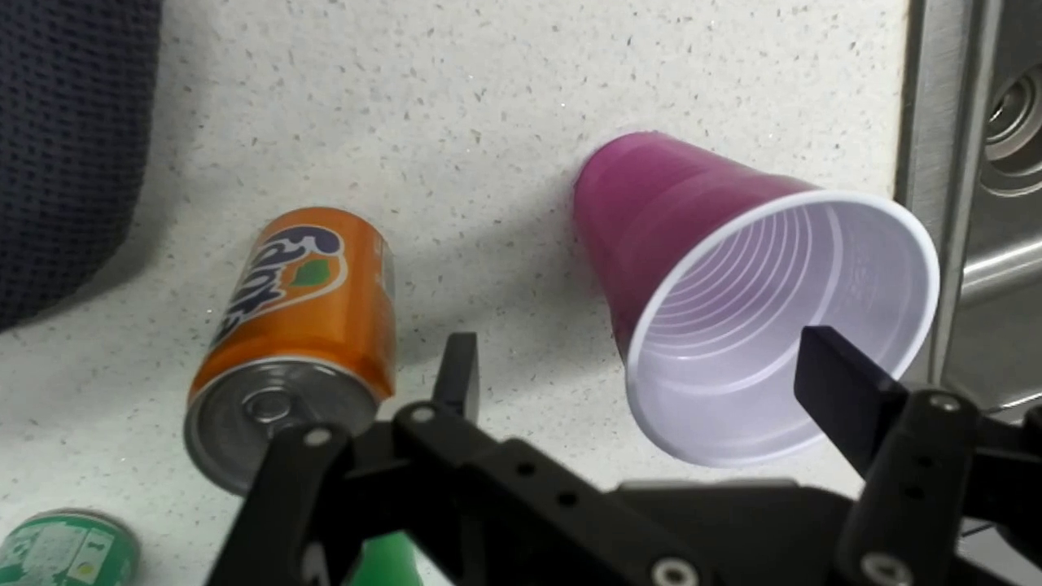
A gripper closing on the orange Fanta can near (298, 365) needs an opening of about 6 centimetres.
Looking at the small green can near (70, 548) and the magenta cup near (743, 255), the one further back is the small green can.
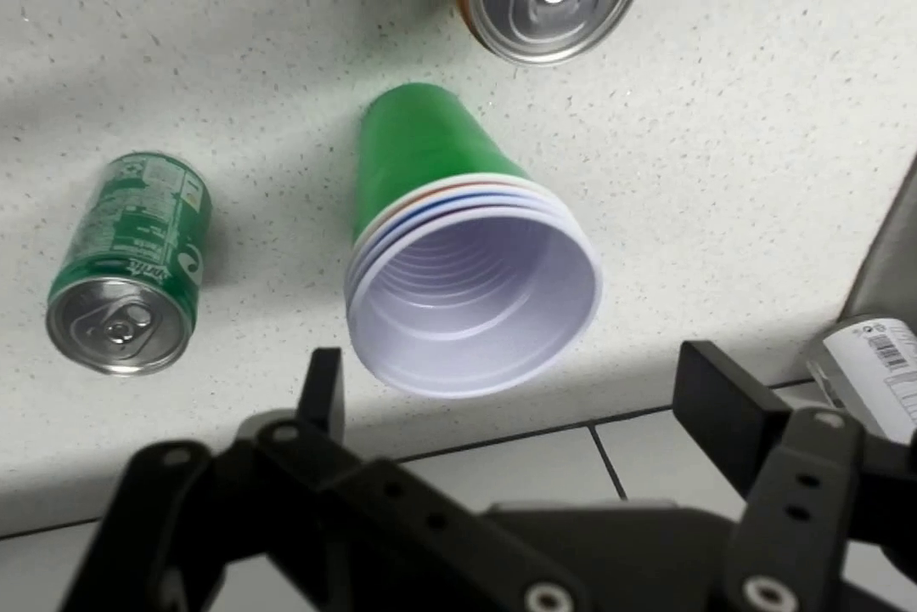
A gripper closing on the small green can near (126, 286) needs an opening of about 6 centimetres.
